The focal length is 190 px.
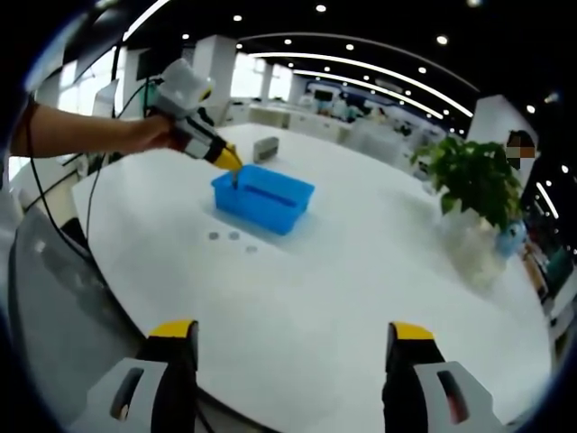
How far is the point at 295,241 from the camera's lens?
31.8 cm

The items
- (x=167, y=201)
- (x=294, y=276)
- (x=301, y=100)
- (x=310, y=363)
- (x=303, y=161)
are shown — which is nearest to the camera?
(x=310, y=363)

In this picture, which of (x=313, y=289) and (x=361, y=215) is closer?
(x=313, y=289)

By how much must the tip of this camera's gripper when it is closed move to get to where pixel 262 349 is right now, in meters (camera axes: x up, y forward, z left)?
(-0.066, 0.048, 0.034)

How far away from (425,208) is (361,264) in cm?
48.0

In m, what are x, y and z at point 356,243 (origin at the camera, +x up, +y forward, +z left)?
(-0.025, 0.343, -0.123)

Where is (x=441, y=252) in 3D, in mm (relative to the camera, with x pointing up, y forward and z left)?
(-57, 378, -388)

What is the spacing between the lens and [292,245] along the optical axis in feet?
1.010

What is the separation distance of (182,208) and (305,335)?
31.0 cm

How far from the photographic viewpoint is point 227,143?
27.4cm

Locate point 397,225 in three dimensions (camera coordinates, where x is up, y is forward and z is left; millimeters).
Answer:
(13, 427, -267)

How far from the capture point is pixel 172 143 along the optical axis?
22.1cm

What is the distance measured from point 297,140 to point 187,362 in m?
0.995

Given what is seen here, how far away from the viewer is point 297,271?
10.59 inches

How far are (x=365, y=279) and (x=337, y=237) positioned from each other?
0.098 m

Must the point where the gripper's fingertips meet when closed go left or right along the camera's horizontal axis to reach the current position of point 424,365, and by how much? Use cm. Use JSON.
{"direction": "right", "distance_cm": 5.1}

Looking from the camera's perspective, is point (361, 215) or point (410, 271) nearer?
point (410, 271)

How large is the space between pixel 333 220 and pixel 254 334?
0.272 m

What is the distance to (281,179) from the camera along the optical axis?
0.392 m

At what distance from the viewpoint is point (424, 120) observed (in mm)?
3458

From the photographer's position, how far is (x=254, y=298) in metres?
0.223

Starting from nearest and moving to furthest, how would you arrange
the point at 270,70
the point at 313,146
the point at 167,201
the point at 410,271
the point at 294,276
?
the point at 294,276, the point at 410,271, the point at 167,201, the point at 313,146, the point at 270,70

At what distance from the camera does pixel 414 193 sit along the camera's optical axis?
665 mm

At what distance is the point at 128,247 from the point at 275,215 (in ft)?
0.851

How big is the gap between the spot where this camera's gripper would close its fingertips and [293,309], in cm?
10.1

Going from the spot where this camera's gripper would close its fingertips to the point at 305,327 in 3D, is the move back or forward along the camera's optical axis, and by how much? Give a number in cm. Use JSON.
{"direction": "forward", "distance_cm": 7.8}

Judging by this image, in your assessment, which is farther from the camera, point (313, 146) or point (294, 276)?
point (313, 146)
